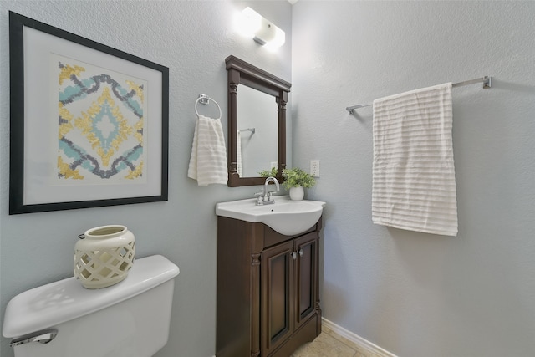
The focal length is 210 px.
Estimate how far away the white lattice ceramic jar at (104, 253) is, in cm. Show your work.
Endpoints: (103, 225), (103, 288)
True size ≈ 22.1 cm
Size in the image = 288 - 225 = 63 px
Depth = focal length × true size / size in the image = 210 × 22.1 / 63 = 73.7 cm
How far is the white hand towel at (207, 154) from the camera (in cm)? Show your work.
Endpoints: (202, 115), (202, 185)
True size ≈ 39.2 cm
Size in the image = 185 - 115 = 70 px
Depth = focal length × true size / size in the image = 210 × 39.2 / 70 = 117.6 cm
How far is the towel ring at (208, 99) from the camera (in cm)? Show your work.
Endpoints: (194, 107), (220, 107)
True size ≈ 15.4 cm
Size in the image = 220 - 194 = 26 px
Depth = focal length × true size / size in the image = 210 × 15.4 / 26 = 124.4 cm
